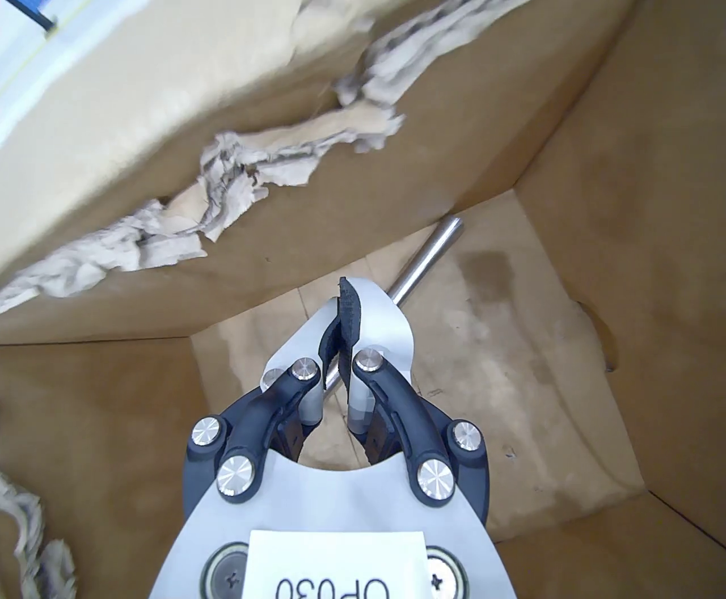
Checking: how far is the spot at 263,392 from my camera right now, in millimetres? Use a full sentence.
Relative to the camera, the spot at 263,392 sits at a depth of 78mm.
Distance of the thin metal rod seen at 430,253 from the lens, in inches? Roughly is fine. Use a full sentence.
From where the picture was taken, the thin metal rod seen at 430,253 is about 7in away.
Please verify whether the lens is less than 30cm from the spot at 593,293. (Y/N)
Y.
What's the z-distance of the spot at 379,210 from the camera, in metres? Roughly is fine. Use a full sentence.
The range from the camera to the spot at 379,210 is 0.13m.
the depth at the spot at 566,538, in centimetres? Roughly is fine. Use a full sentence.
The camera is separated from the spot at 566,538 by 15cm.
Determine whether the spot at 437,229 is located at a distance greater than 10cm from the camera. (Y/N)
Y.
